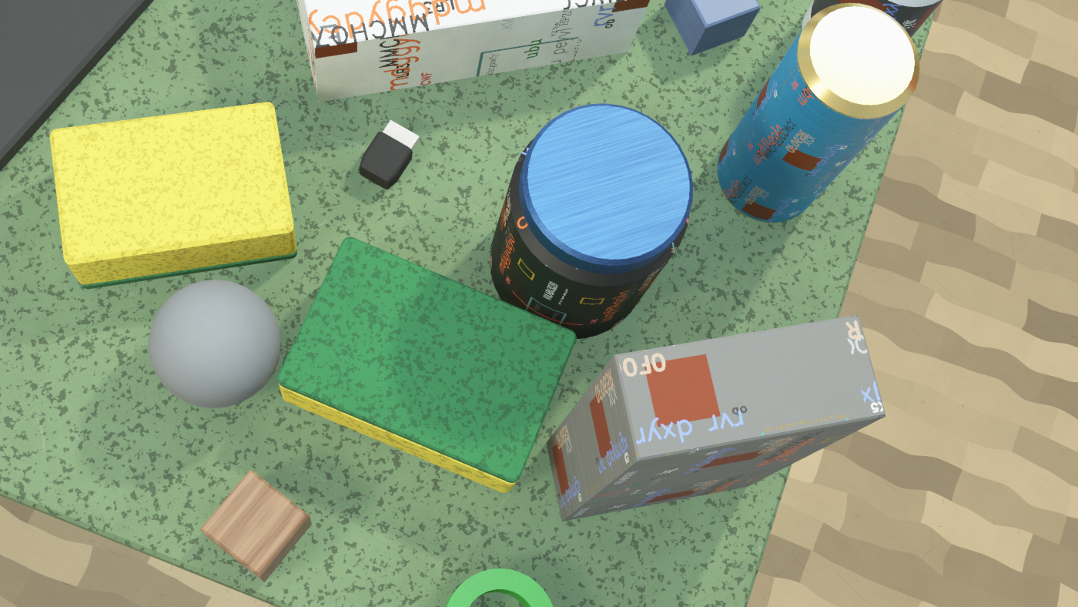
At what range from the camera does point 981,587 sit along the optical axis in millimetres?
1391

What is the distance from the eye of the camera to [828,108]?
52.9 centimetres

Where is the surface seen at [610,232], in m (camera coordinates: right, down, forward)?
(0.029, -0.029, 0.518)

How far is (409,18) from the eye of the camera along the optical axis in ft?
1.944

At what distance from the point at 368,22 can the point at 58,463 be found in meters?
0.242

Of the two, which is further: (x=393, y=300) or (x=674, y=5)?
(x=674, y=5)

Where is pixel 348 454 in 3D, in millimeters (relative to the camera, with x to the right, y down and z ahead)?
(-88, 70, 590)

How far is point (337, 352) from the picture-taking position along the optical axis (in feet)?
1.853

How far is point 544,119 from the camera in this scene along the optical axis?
65.2 centimetres

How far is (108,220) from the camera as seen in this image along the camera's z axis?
566 mm

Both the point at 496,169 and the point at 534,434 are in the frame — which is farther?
the point at 496,169

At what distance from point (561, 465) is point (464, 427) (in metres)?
0.047

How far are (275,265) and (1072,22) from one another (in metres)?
1.324

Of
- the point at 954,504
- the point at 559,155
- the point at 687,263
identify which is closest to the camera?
the point at 559,155

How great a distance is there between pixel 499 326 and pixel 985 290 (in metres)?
1.060

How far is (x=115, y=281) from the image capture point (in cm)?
59.3

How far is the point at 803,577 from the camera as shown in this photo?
1368 mm
